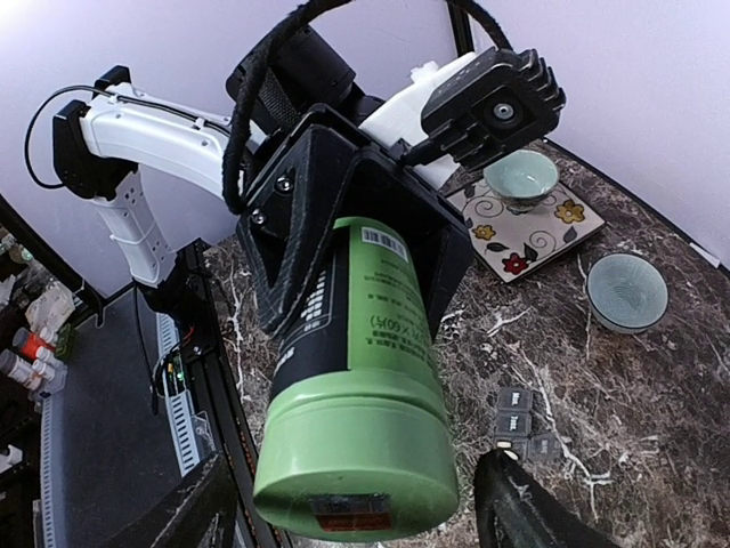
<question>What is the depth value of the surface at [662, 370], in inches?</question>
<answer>14.6 inches.</answer>
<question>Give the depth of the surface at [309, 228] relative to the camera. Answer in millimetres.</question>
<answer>130 millimetres.</answer>
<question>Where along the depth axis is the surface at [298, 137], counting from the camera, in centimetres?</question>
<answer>16.6 centimetres.</answer>
